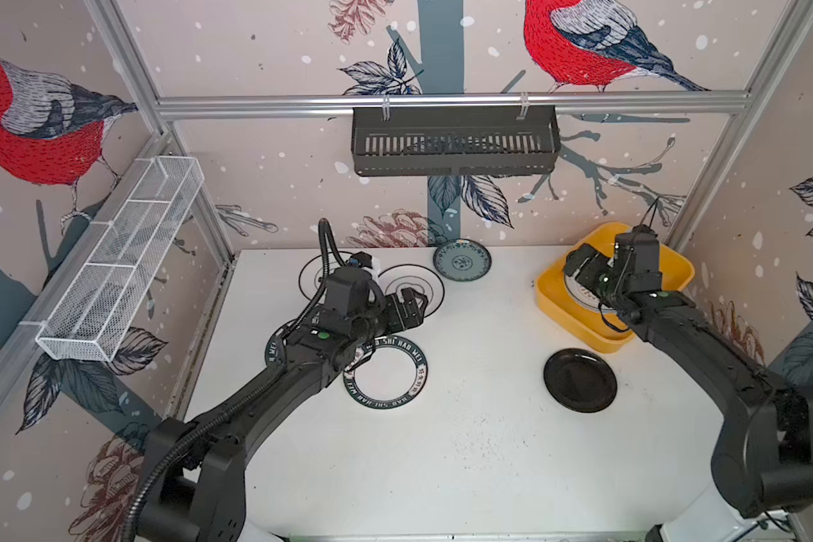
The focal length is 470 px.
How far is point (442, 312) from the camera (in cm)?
109.8
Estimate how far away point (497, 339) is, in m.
1.045
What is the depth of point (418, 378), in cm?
97.7
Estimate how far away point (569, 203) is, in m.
1.170
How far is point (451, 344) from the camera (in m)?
1.039
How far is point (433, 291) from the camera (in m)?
1.135
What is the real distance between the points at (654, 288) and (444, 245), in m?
0.619
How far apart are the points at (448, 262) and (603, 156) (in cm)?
44.1
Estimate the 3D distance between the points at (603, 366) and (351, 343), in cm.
58.6
